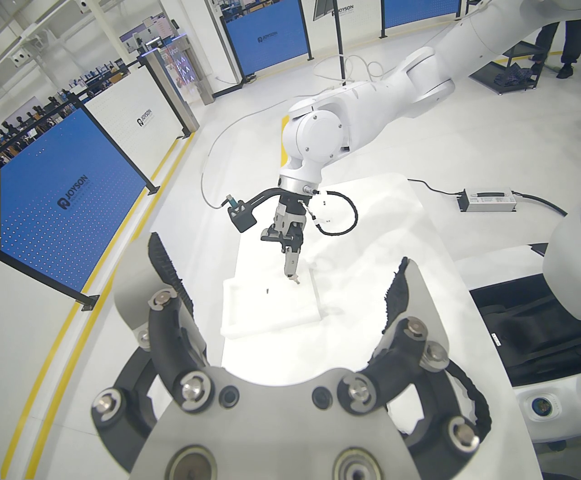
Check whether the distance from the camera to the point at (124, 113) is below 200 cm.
No
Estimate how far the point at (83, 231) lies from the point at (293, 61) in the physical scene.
It comes to 483 cm.
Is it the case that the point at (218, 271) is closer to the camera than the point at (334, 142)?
No
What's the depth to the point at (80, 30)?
The camera is 340 cm from the point at (80, 30).
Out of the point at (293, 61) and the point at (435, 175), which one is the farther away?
The more distant is the point at (293, 61).
